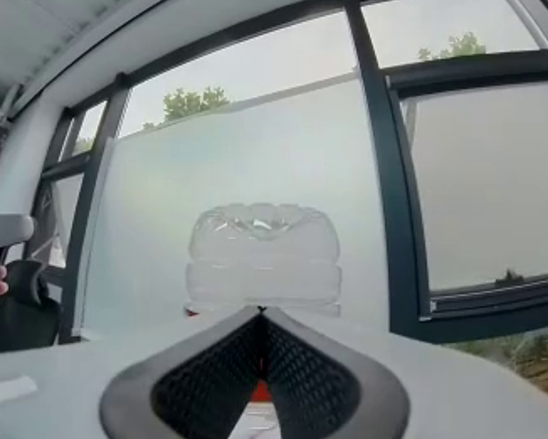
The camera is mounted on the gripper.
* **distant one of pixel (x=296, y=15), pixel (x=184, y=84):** pixel (x=184, y=84)
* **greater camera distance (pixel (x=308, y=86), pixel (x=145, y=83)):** pixel (x=145, y=83)
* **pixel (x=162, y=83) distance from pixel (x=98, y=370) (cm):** 175
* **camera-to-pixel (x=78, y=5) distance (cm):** 108
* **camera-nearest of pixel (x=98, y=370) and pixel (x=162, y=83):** pixel (x=98, y=370)
